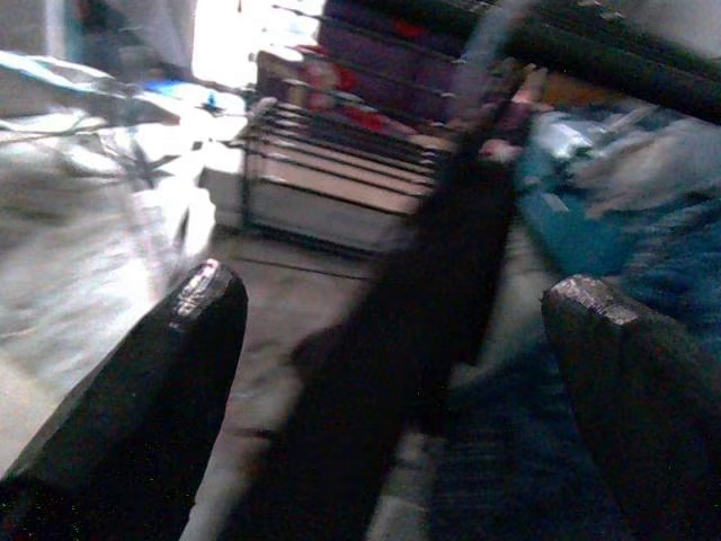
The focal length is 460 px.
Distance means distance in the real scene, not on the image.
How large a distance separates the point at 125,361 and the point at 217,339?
1.8cm

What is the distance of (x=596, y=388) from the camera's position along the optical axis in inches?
3.15

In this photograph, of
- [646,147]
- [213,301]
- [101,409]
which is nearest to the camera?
[101,409]

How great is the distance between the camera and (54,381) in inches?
33.26

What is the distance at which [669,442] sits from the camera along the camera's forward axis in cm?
6.4

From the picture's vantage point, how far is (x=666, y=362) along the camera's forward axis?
2.64 inches

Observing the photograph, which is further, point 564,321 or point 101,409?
point 564,321

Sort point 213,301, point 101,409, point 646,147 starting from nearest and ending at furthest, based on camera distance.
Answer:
1. point 101,409
2. point 213,301
3. point 646,147

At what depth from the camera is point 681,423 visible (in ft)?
0.204

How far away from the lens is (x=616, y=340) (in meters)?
0.076

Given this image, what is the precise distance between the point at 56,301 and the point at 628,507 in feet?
3.759

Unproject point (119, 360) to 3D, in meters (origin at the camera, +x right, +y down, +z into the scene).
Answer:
(-0.035, 0.013, 0.065)

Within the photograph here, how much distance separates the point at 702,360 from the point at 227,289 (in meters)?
0.079

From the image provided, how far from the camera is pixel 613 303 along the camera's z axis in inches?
3.20

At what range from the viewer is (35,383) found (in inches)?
32.73

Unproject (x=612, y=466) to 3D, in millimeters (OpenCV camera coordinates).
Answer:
(43, 34, 78)

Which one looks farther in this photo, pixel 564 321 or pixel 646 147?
pixel 646 147

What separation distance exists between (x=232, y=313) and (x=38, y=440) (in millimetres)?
37

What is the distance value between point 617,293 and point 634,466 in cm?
3.0

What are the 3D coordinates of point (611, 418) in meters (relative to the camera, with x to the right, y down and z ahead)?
(0.042, 0.025, 0.076)

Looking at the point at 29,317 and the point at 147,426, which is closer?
the point at 147,426

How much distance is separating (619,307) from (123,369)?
0.265 ft

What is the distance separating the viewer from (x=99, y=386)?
0.061 m
